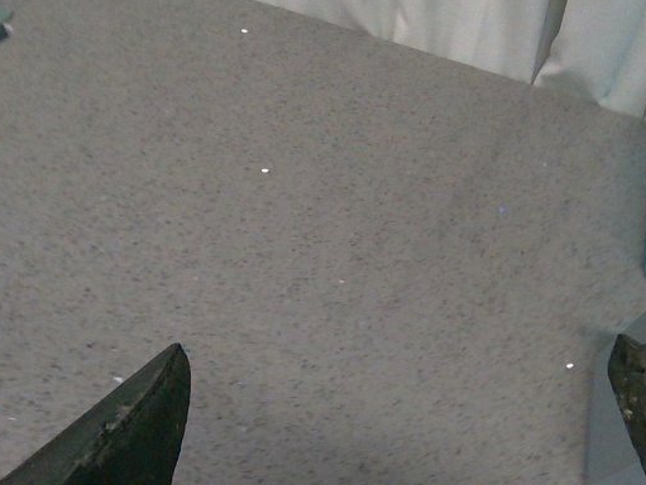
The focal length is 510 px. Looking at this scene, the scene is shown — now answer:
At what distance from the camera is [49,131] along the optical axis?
0.447 metres

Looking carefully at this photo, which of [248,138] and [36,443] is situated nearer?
[36,443]

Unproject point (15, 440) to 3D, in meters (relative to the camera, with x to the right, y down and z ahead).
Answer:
(-0.170, 0.110, 0.281)

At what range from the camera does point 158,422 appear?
8.4 cm

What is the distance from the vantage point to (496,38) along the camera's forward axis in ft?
1.737

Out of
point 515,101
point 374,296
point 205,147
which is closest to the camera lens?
point 374,296

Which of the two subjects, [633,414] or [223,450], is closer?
[633,414]

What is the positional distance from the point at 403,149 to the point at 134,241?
24.4 centimetres

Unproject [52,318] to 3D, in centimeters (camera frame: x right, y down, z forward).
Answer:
(-17.5, 5.0, 33.1)

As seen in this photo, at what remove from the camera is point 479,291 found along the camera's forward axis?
1.206 ft

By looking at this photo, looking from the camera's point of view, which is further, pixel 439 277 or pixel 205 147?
pixel 205 147

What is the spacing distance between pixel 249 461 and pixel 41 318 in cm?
16.6

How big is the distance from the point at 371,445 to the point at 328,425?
28mm

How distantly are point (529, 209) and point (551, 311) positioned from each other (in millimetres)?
102

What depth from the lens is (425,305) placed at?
1.173ft

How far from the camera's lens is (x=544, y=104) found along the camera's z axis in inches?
20.57

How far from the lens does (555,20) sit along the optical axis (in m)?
0.493

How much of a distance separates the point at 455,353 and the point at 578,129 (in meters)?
0.300

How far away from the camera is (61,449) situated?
7.0cm

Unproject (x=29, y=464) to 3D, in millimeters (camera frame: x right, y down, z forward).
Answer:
(-39, 30, 68)

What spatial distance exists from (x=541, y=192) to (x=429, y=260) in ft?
0.450

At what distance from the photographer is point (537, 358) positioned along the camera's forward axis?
0.335 meters

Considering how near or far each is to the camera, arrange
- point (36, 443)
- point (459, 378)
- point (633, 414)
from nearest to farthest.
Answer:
point (633, 414) → point (36, 443) → point (459, 378)
